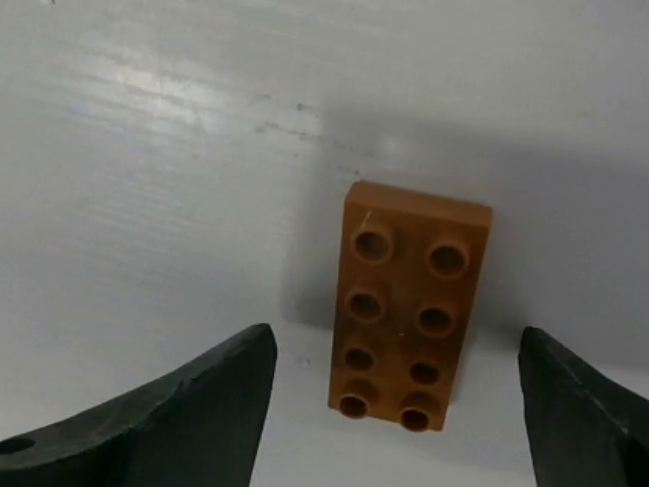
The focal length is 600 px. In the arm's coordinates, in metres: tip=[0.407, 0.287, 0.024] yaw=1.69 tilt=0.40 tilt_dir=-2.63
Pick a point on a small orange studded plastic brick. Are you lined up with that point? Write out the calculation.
Small orange studded plastic brick: pixel (412, 248)
Where the gripper would land: (394, 339)
Error right in the image ≈ 0.007 m
Error up in the image ≈ 0.029 m
Image right, in the arm's axes = (cos(yaw), sin(yaw)) = (cos(1.69), sin(1.69)) = (-0.119, 0.993)
Image up, in the arm's axes = (-sin(yaw), cos(yaw)) = (-0.993, -0.119)
Move = error right × image right + error up × image up = 0.007 × (-0.119, 0.993) + 0.029 × (-0.993, -0.119) = (-0.030, 0.003) m
Goal = tip + move = (0.407, 0.287) + (-0.030, 0.003) = (0.377, 0.290) m
Distance to move = √((-0.030)² + 0.003²) = 0.030 m
Lined up (within 0.02 m)? 0.030 ≥ 0.02, so no
